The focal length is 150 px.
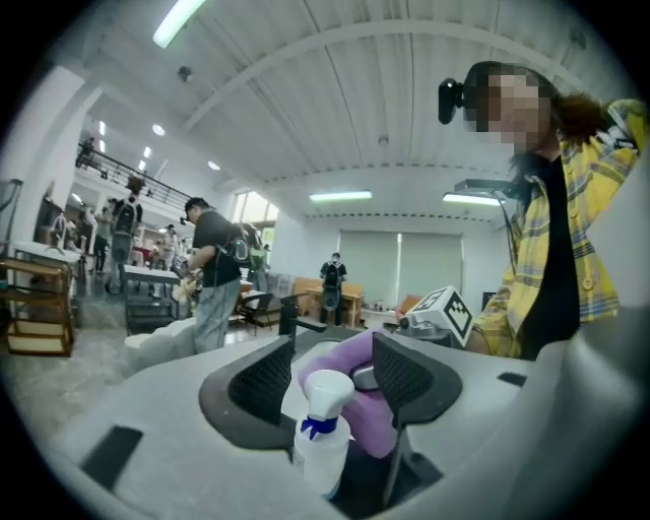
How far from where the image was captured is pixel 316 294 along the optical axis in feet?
12.579

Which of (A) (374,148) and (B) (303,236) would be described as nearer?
(A) (374,148)

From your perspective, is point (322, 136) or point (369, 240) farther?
point (369, 240)

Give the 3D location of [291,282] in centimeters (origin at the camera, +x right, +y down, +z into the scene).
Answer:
(-121.2, 65.8, 468.6)

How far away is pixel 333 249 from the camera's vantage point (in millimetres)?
4528

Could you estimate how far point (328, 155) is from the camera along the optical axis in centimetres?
216.4

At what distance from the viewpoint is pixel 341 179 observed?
2.666 meters

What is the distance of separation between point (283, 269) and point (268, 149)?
141.19 inches

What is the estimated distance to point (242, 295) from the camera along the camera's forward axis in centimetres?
229.0

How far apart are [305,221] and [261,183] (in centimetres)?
208.8

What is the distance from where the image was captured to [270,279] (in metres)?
4.490

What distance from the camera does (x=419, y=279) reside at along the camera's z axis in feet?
12.160

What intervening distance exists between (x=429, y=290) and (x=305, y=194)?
12.943ft

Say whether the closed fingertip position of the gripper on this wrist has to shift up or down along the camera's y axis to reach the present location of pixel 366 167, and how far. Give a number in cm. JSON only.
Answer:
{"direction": "up", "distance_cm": 165.1}

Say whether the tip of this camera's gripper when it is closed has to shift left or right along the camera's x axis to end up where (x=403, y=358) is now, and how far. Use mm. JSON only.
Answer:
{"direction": "right", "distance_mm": 31}

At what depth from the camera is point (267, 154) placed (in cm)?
219.4

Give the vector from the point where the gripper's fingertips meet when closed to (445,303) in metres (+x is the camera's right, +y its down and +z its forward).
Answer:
(0.151, 0.004, 0.072)

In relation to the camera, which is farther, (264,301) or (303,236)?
(303,236)

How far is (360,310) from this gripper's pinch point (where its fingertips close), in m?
3.922

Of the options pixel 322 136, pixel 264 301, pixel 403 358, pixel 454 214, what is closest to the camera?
pixel 403 358

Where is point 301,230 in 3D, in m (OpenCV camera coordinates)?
(-0.977, -1.046, 4.939)

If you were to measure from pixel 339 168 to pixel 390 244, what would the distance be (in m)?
2.539

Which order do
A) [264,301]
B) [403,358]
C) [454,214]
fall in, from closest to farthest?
[403,358] < [264,301] < [454,214]

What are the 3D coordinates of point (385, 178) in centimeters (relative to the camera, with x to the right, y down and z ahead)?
(93.9, -144.7, 238.8)

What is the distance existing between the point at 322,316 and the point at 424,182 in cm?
326.3

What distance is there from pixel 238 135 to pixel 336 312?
3709 millimetres

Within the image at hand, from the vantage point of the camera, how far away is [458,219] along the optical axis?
3.382m
